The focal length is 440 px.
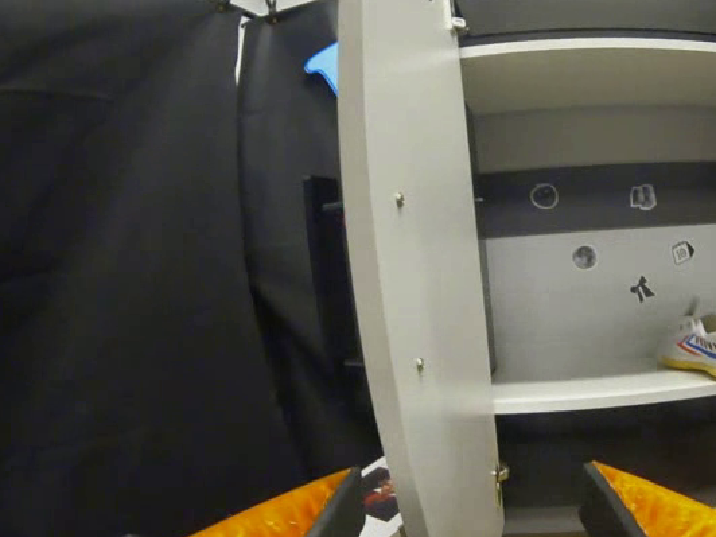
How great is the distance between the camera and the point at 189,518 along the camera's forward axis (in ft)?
2.20

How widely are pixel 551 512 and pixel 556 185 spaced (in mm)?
495

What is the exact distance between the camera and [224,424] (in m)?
0.79

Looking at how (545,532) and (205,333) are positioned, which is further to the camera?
(205,333)

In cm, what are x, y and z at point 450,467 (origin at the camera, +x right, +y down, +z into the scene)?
(4.9, 13.8, 23.3)

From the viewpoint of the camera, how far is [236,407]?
0.83 metres

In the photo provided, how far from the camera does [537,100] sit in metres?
0.49

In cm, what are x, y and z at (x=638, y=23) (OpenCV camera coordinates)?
(38.7, -44.7, 45.6)

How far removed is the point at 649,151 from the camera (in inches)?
18.96

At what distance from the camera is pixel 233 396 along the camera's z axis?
2.727ft

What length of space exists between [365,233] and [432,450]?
13.5 centimetres

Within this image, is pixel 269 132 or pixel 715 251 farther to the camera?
pixel 269 132

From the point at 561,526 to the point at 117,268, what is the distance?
77.9 centimetres

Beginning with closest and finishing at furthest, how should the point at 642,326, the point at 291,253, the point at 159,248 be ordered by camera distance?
the point at 642,326 < the point at 159,248 < the point at 291,253

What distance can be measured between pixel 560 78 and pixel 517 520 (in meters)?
0.60

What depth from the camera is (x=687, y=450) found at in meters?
0.43

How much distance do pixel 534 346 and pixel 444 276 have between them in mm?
382

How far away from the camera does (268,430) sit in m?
0.88

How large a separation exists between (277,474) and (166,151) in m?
0.79

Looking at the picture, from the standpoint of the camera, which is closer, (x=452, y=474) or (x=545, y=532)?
(x=452, y=474)

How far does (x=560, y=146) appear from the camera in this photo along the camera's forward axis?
527mm

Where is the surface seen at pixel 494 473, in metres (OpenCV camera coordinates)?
(0.124, 0.232, 0.368)

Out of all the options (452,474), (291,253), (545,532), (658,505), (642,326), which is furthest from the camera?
(291,253)
